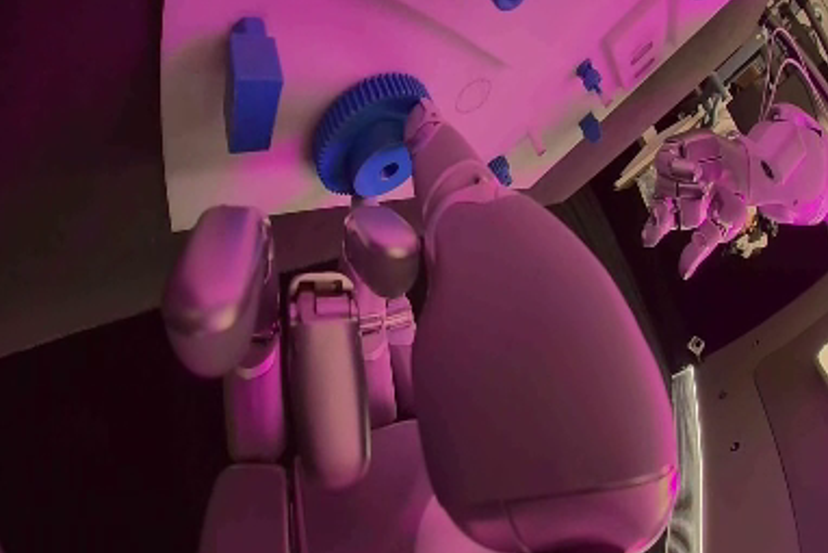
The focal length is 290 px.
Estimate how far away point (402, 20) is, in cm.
9.4
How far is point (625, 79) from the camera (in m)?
0.22
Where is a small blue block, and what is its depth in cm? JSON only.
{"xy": [252, 81], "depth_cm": 5.6}
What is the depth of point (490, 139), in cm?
21.5
